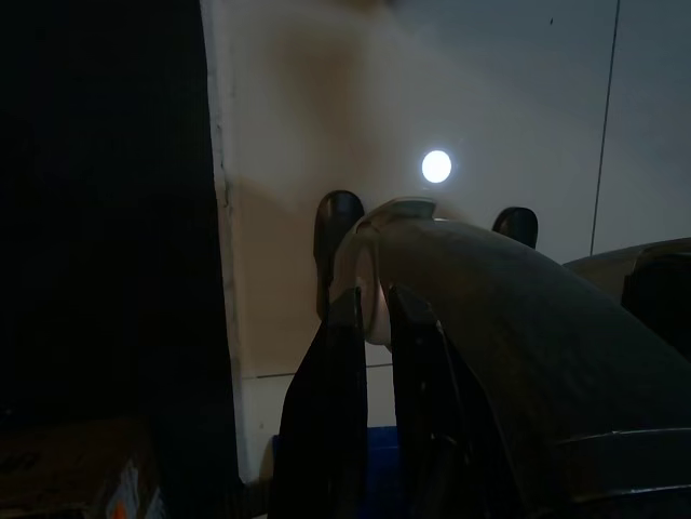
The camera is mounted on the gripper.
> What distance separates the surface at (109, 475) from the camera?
52.1 cm
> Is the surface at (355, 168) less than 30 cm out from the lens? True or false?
false
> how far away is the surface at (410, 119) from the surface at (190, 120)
29.1 cm
